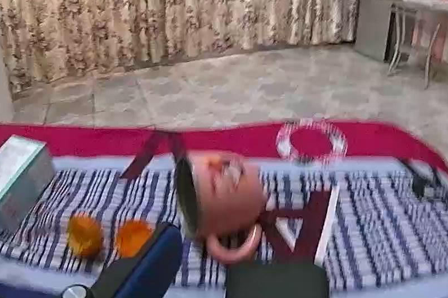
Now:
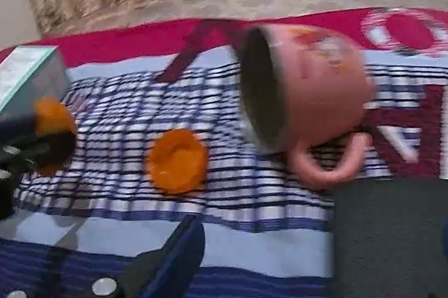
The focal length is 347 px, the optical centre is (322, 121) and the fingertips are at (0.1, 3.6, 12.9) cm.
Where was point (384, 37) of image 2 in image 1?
[289, 149]
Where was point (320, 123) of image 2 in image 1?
[226, 222]
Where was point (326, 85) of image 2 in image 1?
[229, 198]
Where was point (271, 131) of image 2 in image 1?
[194, 225]
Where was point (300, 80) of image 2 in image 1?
[211, 196]
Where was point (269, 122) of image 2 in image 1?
[195, 217]
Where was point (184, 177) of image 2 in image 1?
[139, 250]
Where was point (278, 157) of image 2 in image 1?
[200, 239]
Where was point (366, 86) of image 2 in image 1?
[262, 195]
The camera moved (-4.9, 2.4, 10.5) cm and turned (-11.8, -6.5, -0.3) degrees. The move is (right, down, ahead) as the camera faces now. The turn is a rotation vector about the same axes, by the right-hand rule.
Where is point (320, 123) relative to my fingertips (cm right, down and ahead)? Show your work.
Match in image 1: (226, 222)
Lens distortion: too large to triangulate
Depth by eye: about 19.7 cm
Right of the camera = (x - centre x) * depth / focal length = (320 - 322) * 19.7 / 347 = -0.1 cm
Down from the camera = (y - centre y) * depth / focal length = (123 - 121) * 19.7 / 347 = 0.1 cm
From the fingertips = (right, down, depth) - fingertips = (-0.1, 0.1, 19.7) - (0.1, 3.6, 12.9) = (-0.2, -3.5, 6.8) cm
Is that point where the fingertips would close? no
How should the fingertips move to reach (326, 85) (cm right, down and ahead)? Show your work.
Match in image 1: (229, 198)
Lens distortion: too large to triangulate
Depth by eye: about 19.0 cm
Right of the camera = (x - centre x) * depth / focal length = (326 - 322) * 19.0 / 347 = 0.2 cm
Down from the camera = (y - centre y) * depth / focal length = (85 - 121) * 19.0 / 347 = -2.0 cm
From the fingertips = (right, down, depth) - fingertips = (0.2, -2.0, 19.0) - (0.1, 3.6, 12.9) = (0.1, -5.6, 6.1) cm
Is that point where the fingertips would close? no
